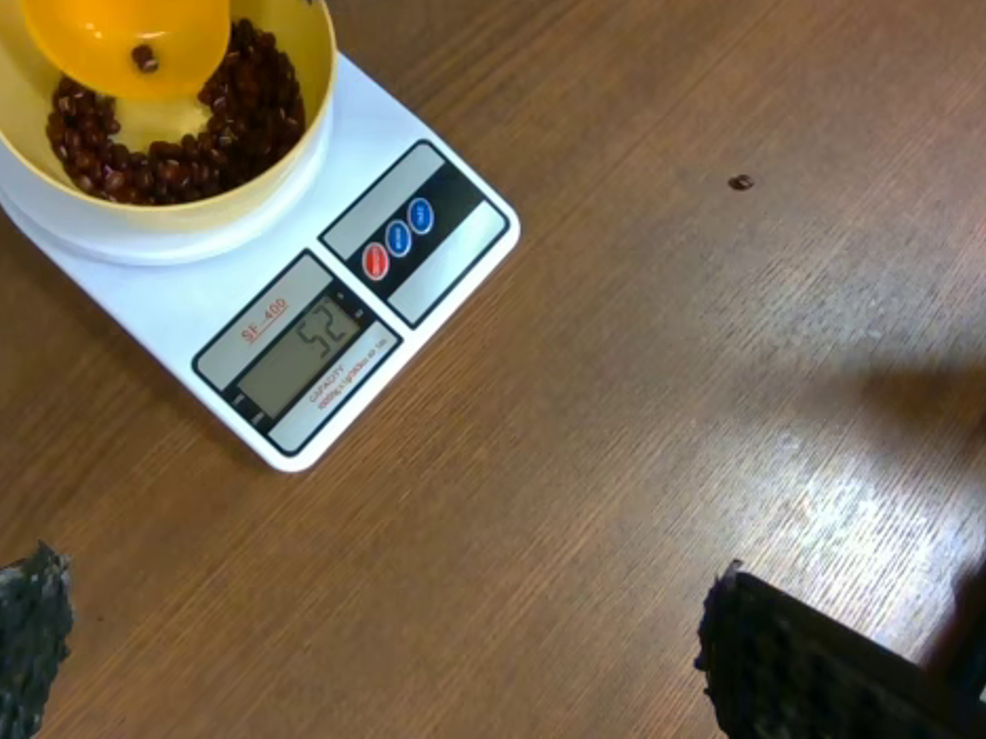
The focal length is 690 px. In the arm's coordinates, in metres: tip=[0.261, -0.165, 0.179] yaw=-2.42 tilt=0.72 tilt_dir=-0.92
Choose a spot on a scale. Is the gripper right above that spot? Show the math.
Scale: pixel (285, 306)
Going straight down, the gripper lands at: (360, 563)
Offset right in the image ≈ -0.033 m
Offset up in the image ≈ 0.101 m
Image right, in the arm's axes = (cos(yaw), sin(yaw)) = (cos(-2.42), sin(-2.42)) = (-0.751, -0.661)
Image up, in the arm's axes = (-sin(yaw), cos(yaw)) = (0.661, -0.751)
Move = offset right * image right + offset up * image up = -0.033 * (-0.751, -0.661) + 0.101 * (0.661, -0.751) = (0.092, -0.054) m
Goal = tip + move = (0.261, -0.165) + (0.092, -0.054) = (0.353, -0.219) m
Distance to move = sqrt(0.092^2 + (-0.054)^2) = 0.107 m
Lined up (within 0.02 m)? 0.107 >= 0.02, so no
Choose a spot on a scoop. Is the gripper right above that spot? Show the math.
Scoop: pixel (93, 20)
Going straight down, the gripper lands at: (360, 563)
Offset right in the image ≈ -0.100 m
Offset up in the image ≈ 0.184 m
Image right, in the arm's axes = (cos(yaw), sin(yaw)) = (cos(-2.42), sin(-2.42)) = (-0.751, -0.661)
Image up, in the arm's axes = (-sin(yaw), cos(yaw)) = (0.661, -0.751)
Move = offset right * image right + offset up * image up = -0.100 * (-0.751, -0.661) + 0.184 * (0.661, -0.751) = (0.197, -0.072) m
Goal = tip + move = (0.261, -0.165) + (0.197, -0.072) = (0.458, -0.237) m
Distance to move = sqrt(0.197^2 + (-0.072)^2) = 0.210 m
Lined up (within 0.02 m)? 0.210 >= 0.02, so no
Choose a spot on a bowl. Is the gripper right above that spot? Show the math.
Bowl: pixel (13, 72)
Going straight down, the gripper lands at: (360, 563)
Offset right in the image ≈ -0.128 m
Offset up in the image ≈ 0.166 m
Image right, in the arm's axes = (cos(yaw), sin(yaw)) = (cos(-2.42), sin(-2.42)) = (-0.751, -0.661)
Image up, in the arm's axes = (-sin(yaw), cos(yaw)) = (0.661, -0.751)
Move = offset right * image right + offset up * image up = -0.128 * (-0.751, -0.661) + 0.166 * (0.661, -0.751) = (0.206, -0.040) m
Goal = tip + move = (0.261, -0.165) + (0.206, -0.040) = (0.467, -0.205) m
Distance to move = sqrt(0.206^2 + (-0.040)^2) = 0.210 m
Lined up (within 0.02 m)? 0.210 >= 0.02, so no
